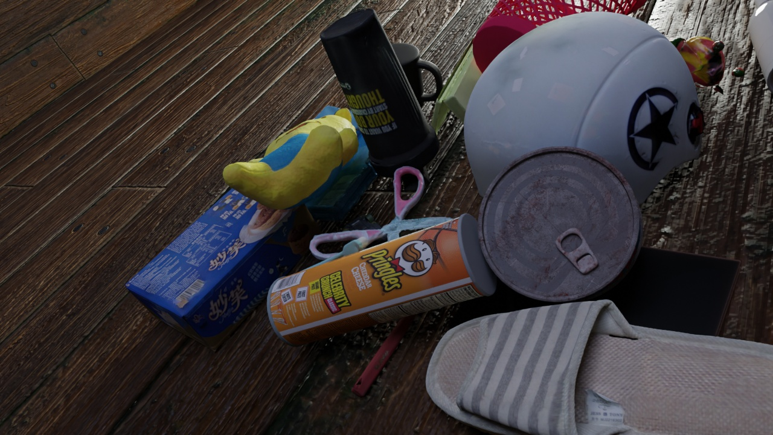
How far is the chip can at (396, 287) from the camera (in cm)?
53.3
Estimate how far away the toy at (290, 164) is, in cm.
70.1
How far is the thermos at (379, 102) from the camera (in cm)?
69.8
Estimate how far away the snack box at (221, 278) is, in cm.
71.5
